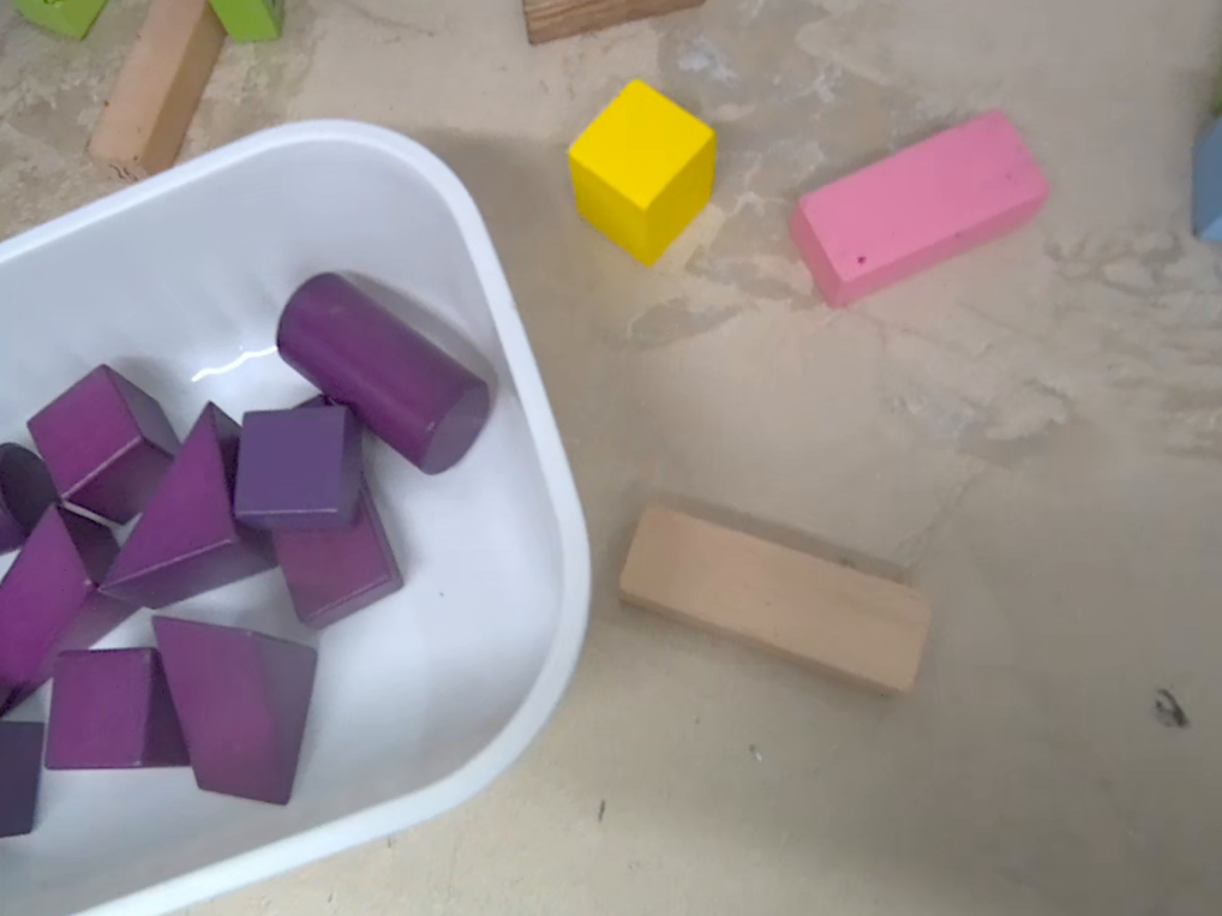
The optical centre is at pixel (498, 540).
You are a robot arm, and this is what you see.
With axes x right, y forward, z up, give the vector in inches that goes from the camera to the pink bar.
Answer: [5.0, 9.0, 3.5]
